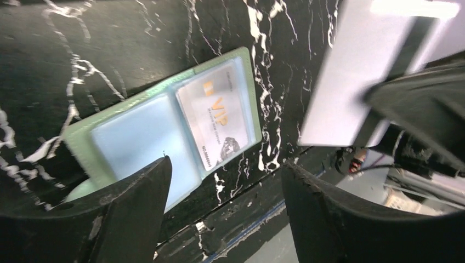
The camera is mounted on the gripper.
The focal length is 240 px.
Query: Does the silver VIP card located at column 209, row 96 sit on the left-hand side of the gripper in this picture? Yes or no?
Result: Yes.
Query: Tell me whether the jaws would still fall short of the silver VIP card once pushed 5in along their axis. Yes or no?
Result: No.
